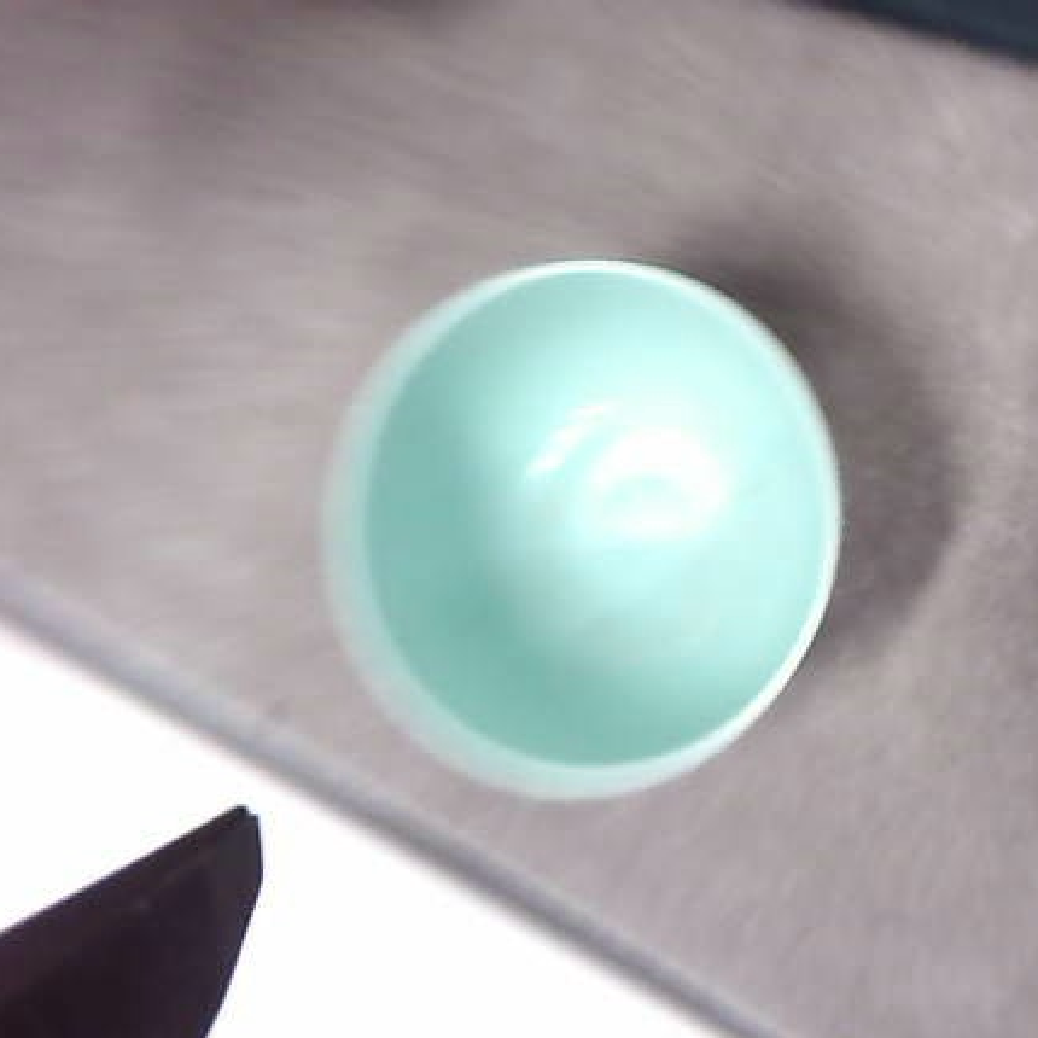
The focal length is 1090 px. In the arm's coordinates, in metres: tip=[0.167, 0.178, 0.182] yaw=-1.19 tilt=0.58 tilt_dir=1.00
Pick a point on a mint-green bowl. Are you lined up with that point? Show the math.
Mint-green bowl: at (585, 496)
Spot straight below the gripper: (887, 752)
Gap right in the picture ≈ -0.082 m
Gap up in the picture ≈ 0.069 m
Picture right, in the arm's axes = (cos(yaw), sin(yaw)) = (cos(-1.19), sin(-1.19)) = (0.372, -0.928)
Picture up, in the arm's axes = (-sin(yaw), cos(yaw)) = (0.928, 0.372)
Move = gap right × picture right + gap up × picture up = -0.082 × (0.372, -0.928) + 0.069 × (0.928, 0.372) = (0.034, 0.102) m
New position = tip + move = (0.167, 0.178) + (0.034, 0.102) = (0.201, 0.280) m
Distance to move = √(0.034² + 0.102²) = 0.108 m
Lined up (within 0.02 m)? 0.108 ≥ 0.02, so no
